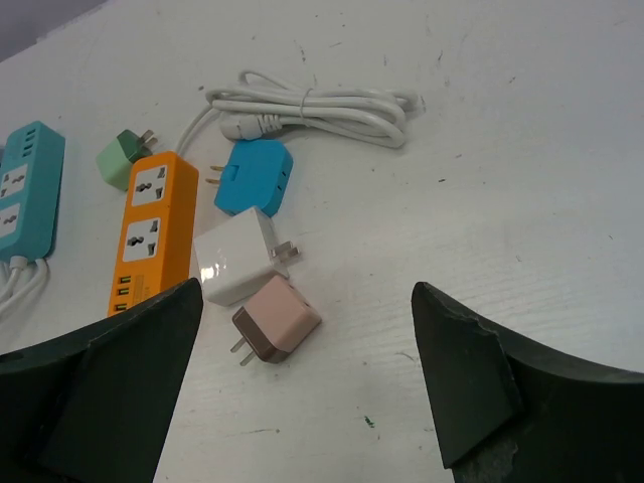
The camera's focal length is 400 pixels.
**Question:** If the arm slides the green adapter at (x=115, y=161) to the left in the image, does that move it away from or toward the white adapter at (x=239, y=254)?
**Answer:** Away from.

**Question:** Trimming the picture strip by strip from its top, does the teal adapter at (x=34, y=150) survive longer than the white adapter at (x=239, y=254)?
**Answer:** No.

**Question:** Would the green adapter at (x=115, y=161) have to move leftward in the picture to reach its centre?
**Answer:** No.

**Question:** To push the teal adapter at (x=34, y=150) off the nearer of the photo's left and right edges, which side of it do I poke, left or right?
**Answer:** Right.

**Question:** To pan the camera from the teal adapter at (x=34, y=150) toward the orange connector at (x=155, y=246), which way should it turn, right or left?
**Answer:** Right.

**Question:** With the camera's rightward direction counted as positive, is the sideways correction the gripper needs to line up with the orange connector at (x=155, y=246) positive or negative?
**Answer:** Negative.

